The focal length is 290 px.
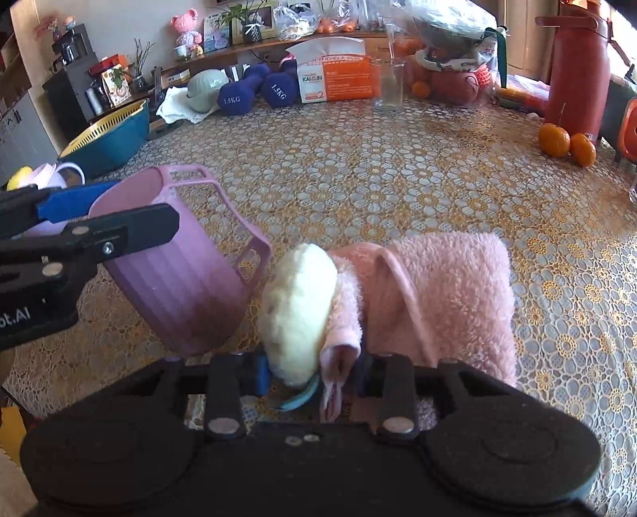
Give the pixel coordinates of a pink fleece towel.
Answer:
(429, 295)

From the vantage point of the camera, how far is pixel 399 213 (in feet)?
0.801

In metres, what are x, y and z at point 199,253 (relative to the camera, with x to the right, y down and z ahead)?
(-0.062, -0.010, 0.155)

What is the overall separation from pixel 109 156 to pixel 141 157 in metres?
0.059

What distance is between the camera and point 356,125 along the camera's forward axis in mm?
365

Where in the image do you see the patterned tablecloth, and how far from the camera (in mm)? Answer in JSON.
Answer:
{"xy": [399, 179], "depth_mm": 276}

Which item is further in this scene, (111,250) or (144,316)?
(144,316)

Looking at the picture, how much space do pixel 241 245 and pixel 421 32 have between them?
0.413 metres

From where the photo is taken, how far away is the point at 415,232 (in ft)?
0.748

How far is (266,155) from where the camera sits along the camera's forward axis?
33.9 centimetres

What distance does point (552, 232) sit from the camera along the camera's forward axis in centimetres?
20.9

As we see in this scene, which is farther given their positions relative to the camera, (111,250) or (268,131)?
(268,131)

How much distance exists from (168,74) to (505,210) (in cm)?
211.5

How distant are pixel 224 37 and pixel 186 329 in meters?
2.116

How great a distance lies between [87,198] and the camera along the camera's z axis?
13.0 centimetres

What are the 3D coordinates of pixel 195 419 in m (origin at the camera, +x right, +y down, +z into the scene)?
(-0.067, 0.085, 0.144)

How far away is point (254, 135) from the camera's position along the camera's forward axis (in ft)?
1.263

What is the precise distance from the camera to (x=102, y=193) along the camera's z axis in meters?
0.138

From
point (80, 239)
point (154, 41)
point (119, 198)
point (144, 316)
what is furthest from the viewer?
point (154, 41)
